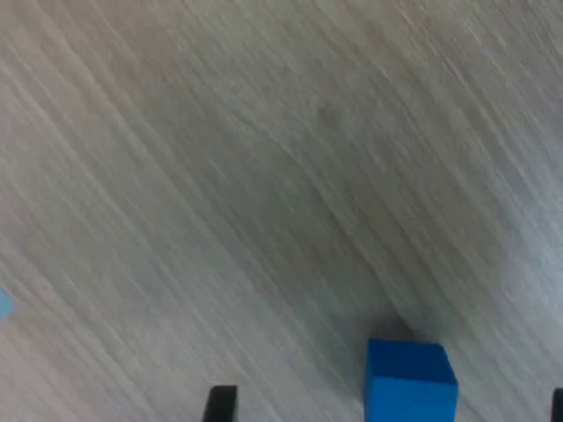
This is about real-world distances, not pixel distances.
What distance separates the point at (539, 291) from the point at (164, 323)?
5.0 inches.
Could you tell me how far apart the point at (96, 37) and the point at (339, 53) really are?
3.0 inches.
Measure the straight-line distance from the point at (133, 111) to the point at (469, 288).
4.9 inches.
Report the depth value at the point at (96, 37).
6.7 inches.
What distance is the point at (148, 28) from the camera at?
6.7 inches.
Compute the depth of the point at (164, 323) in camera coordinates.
7.6 inches.
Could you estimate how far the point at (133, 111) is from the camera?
6.9 inches.
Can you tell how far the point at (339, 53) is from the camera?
6.5 inches.
